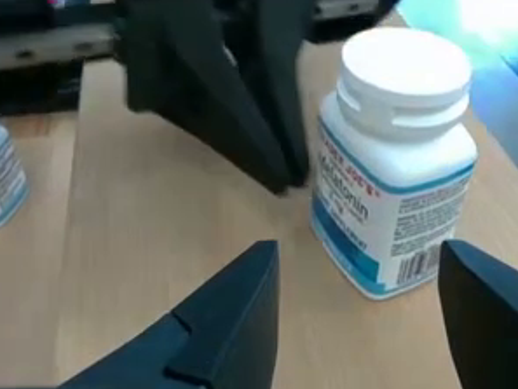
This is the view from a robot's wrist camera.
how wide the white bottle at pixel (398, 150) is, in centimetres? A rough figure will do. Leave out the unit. 5
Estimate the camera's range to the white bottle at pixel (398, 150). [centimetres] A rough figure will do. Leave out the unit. 16
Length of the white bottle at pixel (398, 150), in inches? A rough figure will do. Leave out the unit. 4
